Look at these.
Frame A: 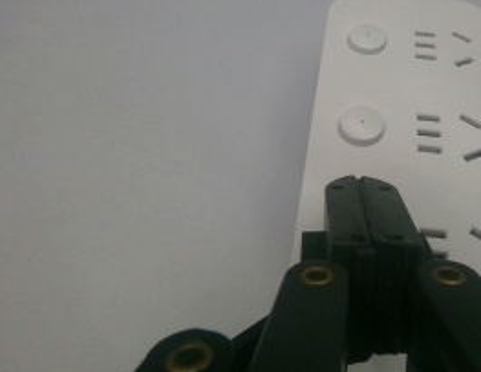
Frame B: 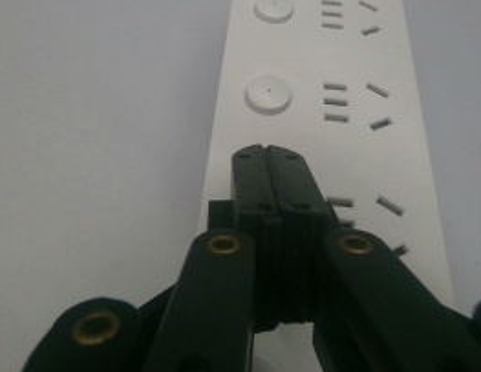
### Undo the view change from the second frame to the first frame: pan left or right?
right

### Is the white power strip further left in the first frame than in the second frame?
no

